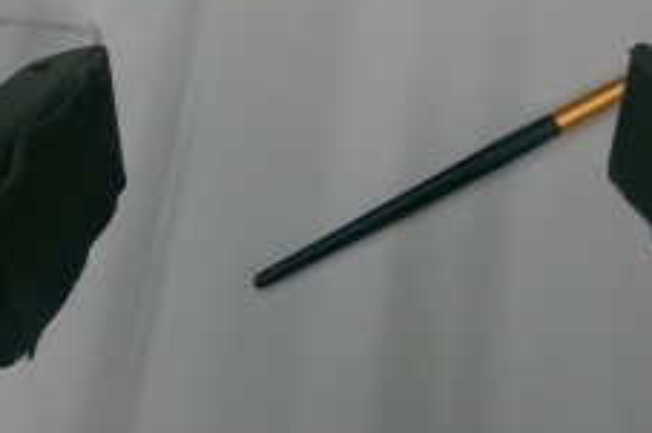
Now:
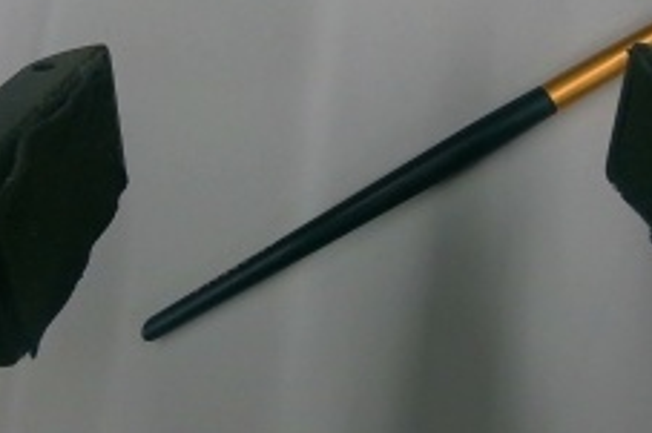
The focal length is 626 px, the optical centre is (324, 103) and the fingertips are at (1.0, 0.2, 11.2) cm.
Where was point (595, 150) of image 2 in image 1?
[597, 157]
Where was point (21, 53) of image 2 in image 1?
[171, 88]
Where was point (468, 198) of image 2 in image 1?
[492, 196]
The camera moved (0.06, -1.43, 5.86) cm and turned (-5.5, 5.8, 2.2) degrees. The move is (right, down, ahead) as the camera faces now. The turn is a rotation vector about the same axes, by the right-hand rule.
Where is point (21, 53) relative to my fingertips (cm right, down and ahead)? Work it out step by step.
Same point in image 1: (171, 88)
Lens distortion: small
Without the rotation = (171, 88) rotated by (5.5, -5.8, -2.2) degrees = (99, 33)
Parallax in x = 99 − 21 = 78 px
Pixels from centre = 99 − 324 = -225 px
Depth = (focal length × move right − pixels from centre × move ahead) / parallax = (626 × 0.06 − (-225) × 5.86) / 78 = (37.56 − (-1318.5)) / 78 = 1356.06 / 78 = 17.4 cm
Right of the camera = (x − centre x) × depth / focal length = (21 − 324) × 17.4 / 626 = -8.4 cm
Down from the camera = (y − centre y) × depth / focal length = (53 − 103) × 17.4 / 626 = -1.4 cm
From the fingertips = (right, down, depth) − fingertips = (-8.4, -1.4, 17.4) − (1.0, 0.2, 11.2) = (-9.4, -1.6, 6.2) cm
Is that point where the fingertips would close? no
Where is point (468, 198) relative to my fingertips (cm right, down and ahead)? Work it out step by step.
Same point in image 1: (492, 196)
Lens distortion: small
Without the rotation = (492, 196) rotated by (5.5, -5.8, -2.2) degrees = (427, 129)
Parallax in y = 129 − 198 = -69 px
Pixels from centre = 129 − 103 = 26 px
Depth = (focal length × move down − pixels from centre × move ahead) / parallax = (626 × (-1.43) − 26 × 5.86) / (-69) = (-895.18 − 152.36) / (-69) = -1047.54 / (-69) = 15.2 cm
Right of the camera = (x − centre x) × depth / focal length = (468 − 324) × 15.2 / 626 = 3.5 cm
Down from the camera = (y − centre y) × depth / focal length = (198 − 103) × 15.2 / 626 = 2.3 cm
From the fingertips = (right, down, depth) − fingertips = (3.5, 2.3, 15.2) − (1.0, 0.2, 11.2) = (2.5, 2.1, 4.0) cm
Is that point where the fingertips would close? no
